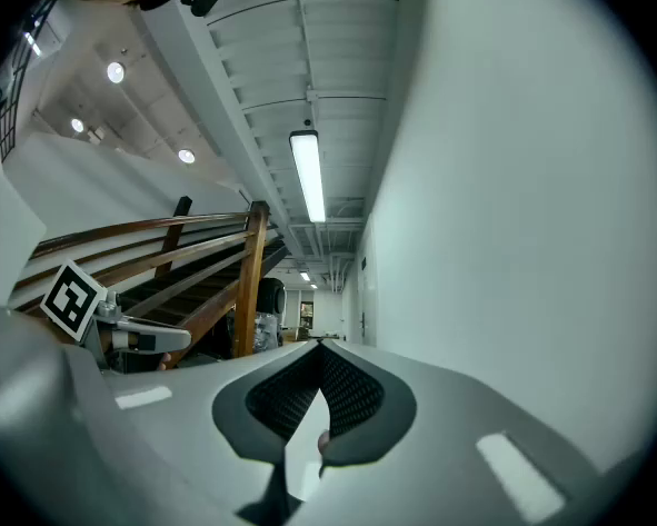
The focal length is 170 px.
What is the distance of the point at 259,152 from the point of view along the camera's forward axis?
1.342 metres

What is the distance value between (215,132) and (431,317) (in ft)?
5.840

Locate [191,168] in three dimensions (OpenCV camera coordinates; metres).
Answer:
(-2.038, -1.416, 1.871)

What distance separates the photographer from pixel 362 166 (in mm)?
1552

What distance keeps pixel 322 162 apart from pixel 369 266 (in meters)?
1.188

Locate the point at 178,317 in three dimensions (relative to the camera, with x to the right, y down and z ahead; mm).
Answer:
(-1118, 418, 969)

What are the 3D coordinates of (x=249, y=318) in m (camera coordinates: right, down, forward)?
(-0.745, 0.532, 1.464)

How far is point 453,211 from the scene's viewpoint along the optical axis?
0.473 meters

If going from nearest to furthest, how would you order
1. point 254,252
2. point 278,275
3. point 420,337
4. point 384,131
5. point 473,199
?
1. point 473,199
2. point 420,337
3. point 384,131
4. point 254,252
5. point 278,275

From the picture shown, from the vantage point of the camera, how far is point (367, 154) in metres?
1.405

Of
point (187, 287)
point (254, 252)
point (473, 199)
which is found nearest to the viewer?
point (473, 199)

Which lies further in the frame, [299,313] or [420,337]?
[299,313]

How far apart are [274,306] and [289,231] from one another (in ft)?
4.254

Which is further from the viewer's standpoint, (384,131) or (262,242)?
(262,242)

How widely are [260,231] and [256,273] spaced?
445mm

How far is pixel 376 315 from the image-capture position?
4.760ft

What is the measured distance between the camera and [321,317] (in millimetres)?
4254

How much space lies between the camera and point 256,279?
1.604 meters

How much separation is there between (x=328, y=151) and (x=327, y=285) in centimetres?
326.6

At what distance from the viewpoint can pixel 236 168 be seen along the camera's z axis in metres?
1.303

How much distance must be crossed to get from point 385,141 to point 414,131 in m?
0.516

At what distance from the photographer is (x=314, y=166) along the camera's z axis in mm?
1198

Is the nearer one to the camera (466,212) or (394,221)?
(466,212)
